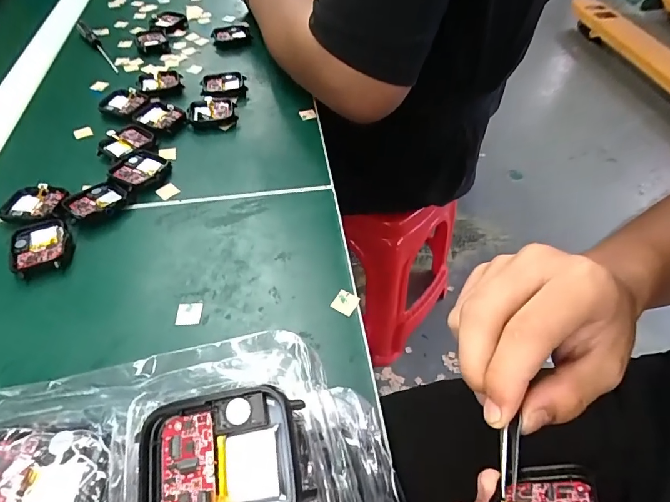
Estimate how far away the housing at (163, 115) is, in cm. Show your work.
Edge pixels: (133, 117), (186, 117)
Actual span ~ 5.2 cm
Span in the image = 186 - 133 = 53 px
Focal length ~ 410 px
Depth = focal length * actual span / span in the image = 410 * 5.2 / 53 = 40.2 cm
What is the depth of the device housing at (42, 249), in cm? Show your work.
Edge pixels: (9, 259), (74, 242)
Actual span ~ 4.9 cm
Span in the image = sqrt((74 - 9)**2 + (259 - 242)**2) = 67 px
Depth = focal length * actual span / span in the image = 410 * 4.9 / 67 = 30.0 cm
